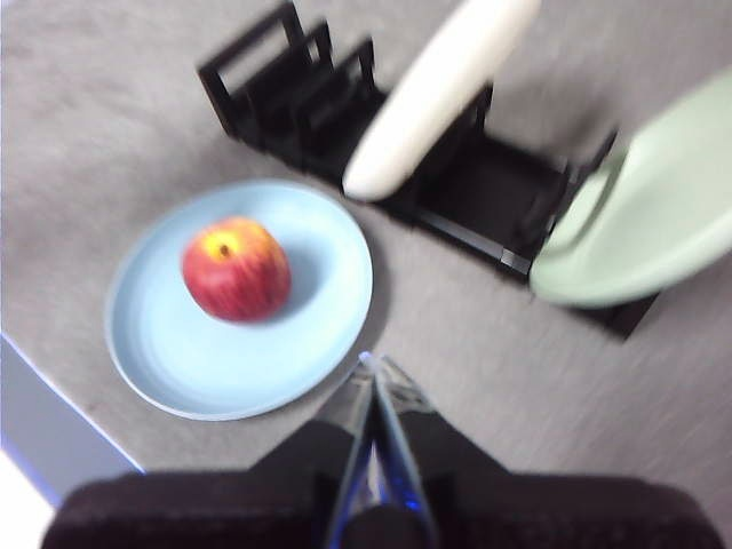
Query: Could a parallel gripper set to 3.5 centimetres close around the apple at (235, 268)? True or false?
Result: false
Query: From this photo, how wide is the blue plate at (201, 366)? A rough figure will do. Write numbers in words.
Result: twenty centimetres
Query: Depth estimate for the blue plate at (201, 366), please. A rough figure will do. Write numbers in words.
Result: thirty-seven centimetres
